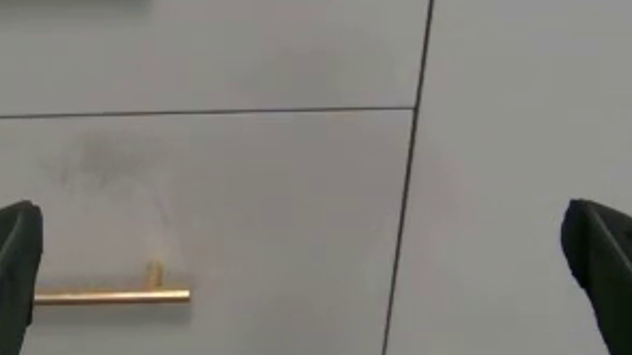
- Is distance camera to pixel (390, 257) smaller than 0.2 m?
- Nope.
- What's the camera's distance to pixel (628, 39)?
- ~36.7 cm.
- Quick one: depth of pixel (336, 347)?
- ~50.0 cm.
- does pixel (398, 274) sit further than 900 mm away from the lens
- Nope.
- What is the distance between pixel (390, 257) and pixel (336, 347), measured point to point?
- ~9.4 cm.
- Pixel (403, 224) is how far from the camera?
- ~43.2 cm.
